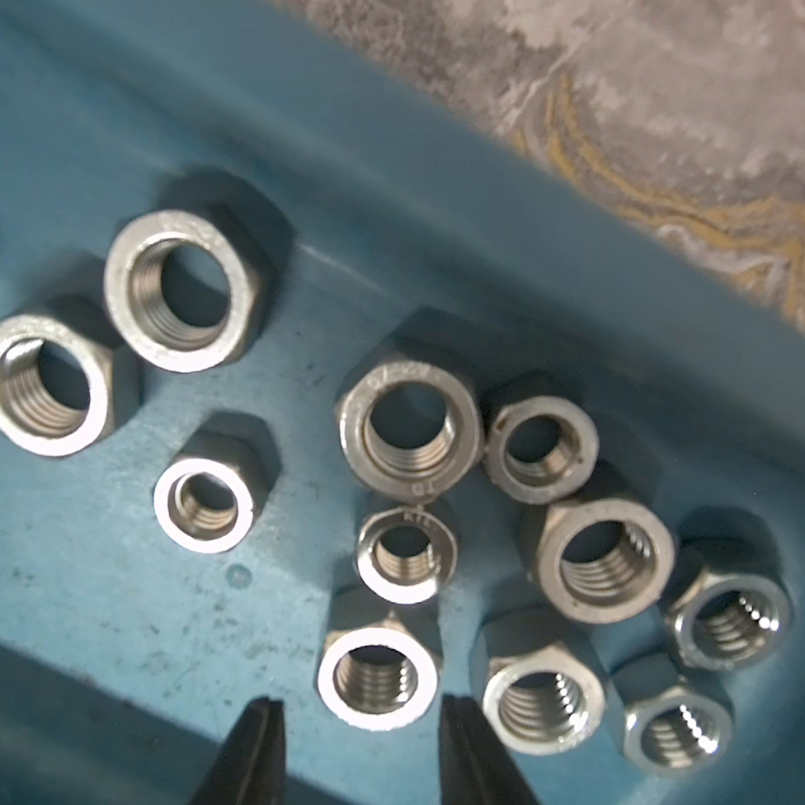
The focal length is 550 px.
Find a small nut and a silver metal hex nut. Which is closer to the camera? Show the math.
Small nut: pixel (378, 670), depth ~ 11.8 cm
Silver metal hex nut: pixel (181, 346), depth ~ 9.4 cm
Depths: 9.4 < 11.8
Closer to the camera: silver metal hex nut
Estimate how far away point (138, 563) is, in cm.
11.9
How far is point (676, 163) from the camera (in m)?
0.091
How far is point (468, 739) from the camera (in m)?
0.080
